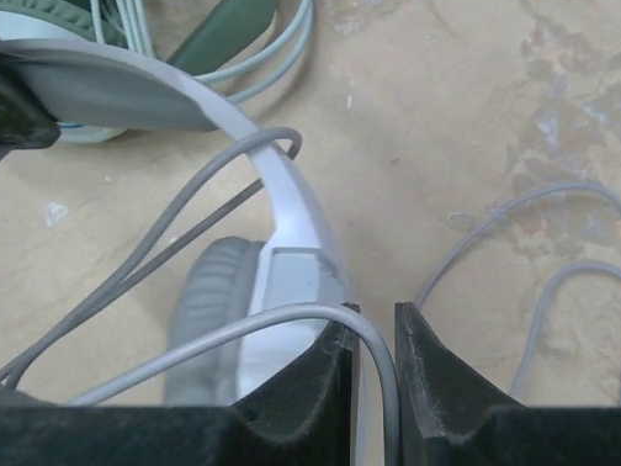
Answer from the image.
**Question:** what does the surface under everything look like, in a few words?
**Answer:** beige with worn, blotchy patches

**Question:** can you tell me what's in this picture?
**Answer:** a black gripper is over a pair of white and grey headphones on a worn beige surface, with grey cables around and some greenish items at the top left.

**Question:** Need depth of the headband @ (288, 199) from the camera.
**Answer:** Maybe 0.172 metres.

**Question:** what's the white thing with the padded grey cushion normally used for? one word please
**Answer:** listening

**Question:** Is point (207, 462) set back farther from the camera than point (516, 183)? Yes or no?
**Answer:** No.

